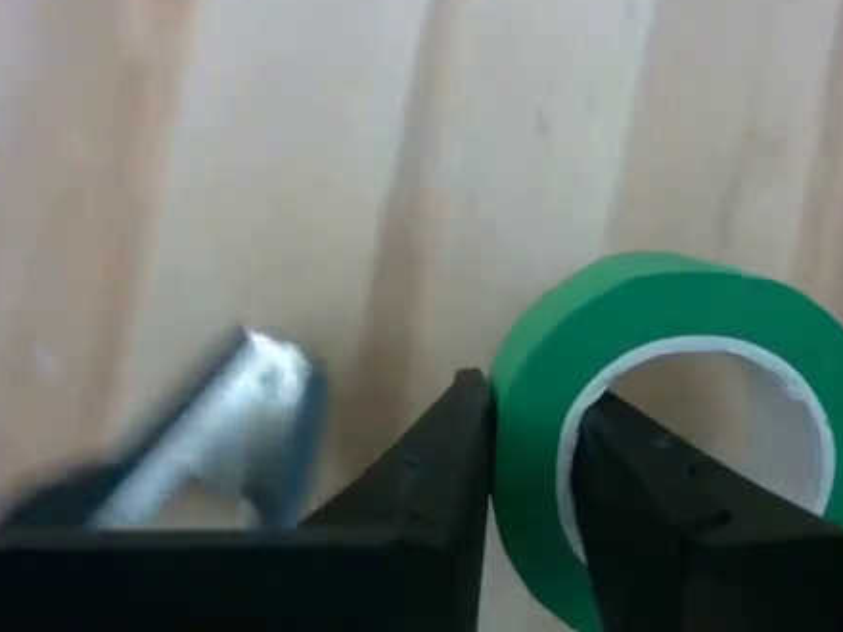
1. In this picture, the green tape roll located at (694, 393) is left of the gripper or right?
right
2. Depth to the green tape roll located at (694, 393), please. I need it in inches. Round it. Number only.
6
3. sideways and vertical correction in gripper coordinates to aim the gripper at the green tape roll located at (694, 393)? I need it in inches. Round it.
right: 2, down: 1
